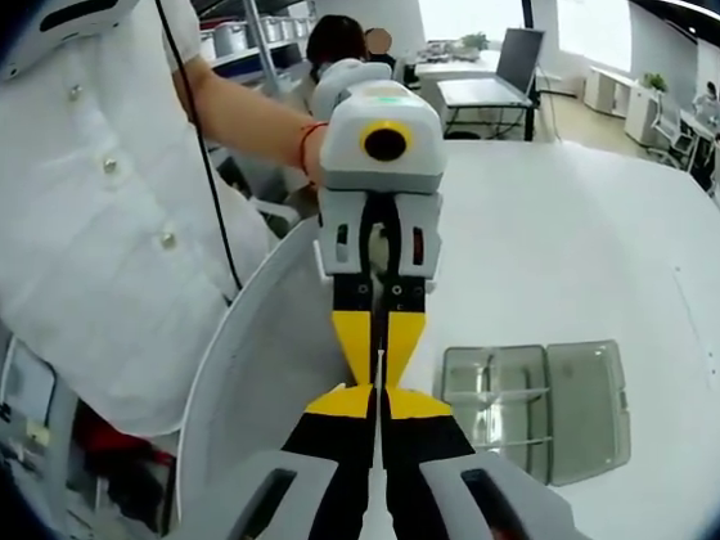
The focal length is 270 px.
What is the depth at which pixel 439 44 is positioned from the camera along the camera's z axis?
7.882 ft

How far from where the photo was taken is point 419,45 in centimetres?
269.9

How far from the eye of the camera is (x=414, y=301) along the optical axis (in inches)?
5.84

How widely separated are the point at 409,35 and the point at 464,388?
4.106m

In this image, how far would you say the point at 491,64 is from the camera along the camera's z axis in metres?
1.651

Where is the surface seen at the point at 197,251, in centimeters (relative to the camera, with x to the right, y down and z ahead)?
(-14.4, -1.6, 21.1)

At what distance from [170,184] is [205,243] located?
6.4 cm

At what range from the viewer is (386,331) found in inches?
5.75

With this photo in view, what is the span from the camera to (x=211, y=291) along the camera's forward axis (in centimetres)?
22.1

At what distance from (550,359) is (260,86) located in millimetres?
2166

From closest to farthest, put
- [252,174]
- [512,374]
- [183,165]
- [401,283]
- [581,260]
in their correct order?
[401,283], [183,165], [512,374], [581,260], [252,174]

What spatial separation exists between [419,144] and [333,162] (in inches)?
1.97

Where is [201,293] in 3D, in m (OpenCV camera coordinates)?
(-0.140, 0.021, 0.210)

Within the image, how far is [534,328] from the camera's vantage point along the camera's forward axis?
296 mm

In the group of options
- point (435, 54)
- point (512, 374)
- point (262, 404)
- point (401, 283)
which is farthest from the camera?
point (435, 54)

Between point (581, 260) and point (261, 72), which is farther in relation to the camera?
point (261, 72)

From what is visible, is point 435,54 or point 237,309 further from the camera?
point 435,54

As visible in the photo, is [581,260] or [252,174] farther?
[252,174]

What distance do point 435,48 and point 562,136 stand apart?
5.856ft

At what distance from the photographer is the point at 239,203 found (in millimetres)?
290

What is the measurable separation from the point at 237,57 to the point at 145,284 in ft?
6.441

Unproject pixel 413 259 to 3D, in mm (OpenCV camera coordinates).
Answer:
(31, -6, 155)

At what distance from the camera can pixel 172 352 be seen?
0.588 feet
